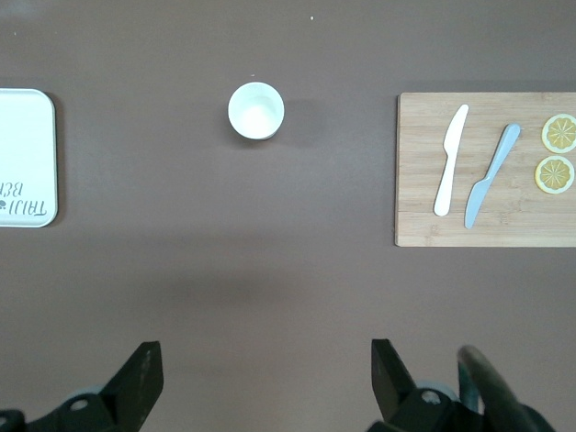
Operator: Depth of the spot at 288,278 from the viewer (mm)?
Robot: 585
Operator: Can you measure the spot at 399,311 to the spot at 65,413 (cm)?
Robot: 55.3
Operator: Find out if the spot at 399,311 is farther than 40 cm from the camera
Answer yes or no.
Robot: Yes.
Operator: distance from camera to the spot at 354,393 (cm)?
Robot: 59.8
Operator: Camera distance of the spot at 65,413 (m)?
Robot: 0.100
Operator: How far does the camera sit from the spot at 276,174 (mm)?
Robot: 572
